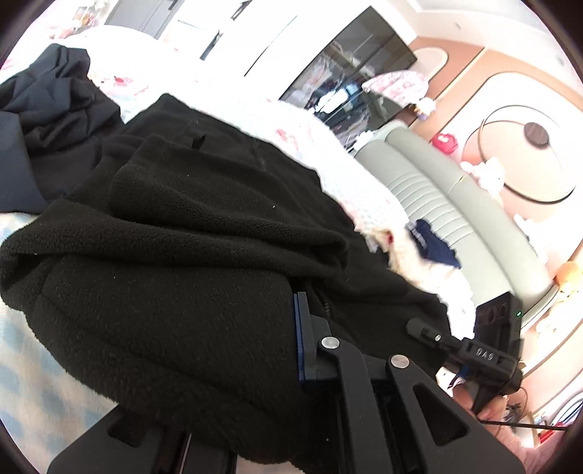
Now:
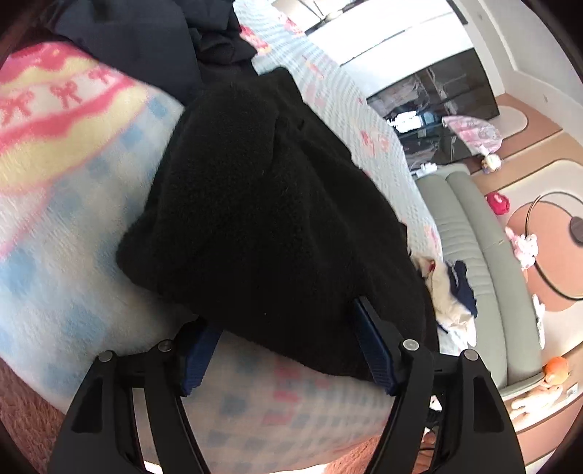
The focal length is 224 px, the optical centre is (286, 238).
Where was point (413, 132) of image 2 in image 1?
[339, 109]
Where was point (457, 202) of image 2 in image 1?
[403, 158]
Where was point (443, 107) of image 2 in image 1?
[359, 73]
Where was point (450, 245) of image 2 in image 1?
[411, 204]
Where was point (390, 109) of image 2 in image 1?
[309, 96]
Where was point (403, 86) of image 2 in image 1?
[314, 69]
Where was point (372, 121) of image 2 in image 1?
[288, 116]
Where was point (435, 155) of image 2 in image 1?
[370, 121]
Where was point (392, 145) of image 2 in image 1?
[317, 130]
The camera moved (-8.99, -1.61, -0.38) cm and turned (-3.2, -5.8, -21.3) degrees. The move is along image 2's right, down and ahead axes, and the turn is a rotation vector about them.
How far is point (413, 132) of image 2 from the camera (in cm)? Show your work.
Match in image 1: (339, 109)
Lens distortion: too large to triangulate
Depth ≈ 188.0 cm
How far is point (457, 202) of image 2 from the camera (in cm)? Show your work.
Match in image 1: (403, 158)
Lens distortion: too large to triangulate
Depth ≈ 118.6 cm
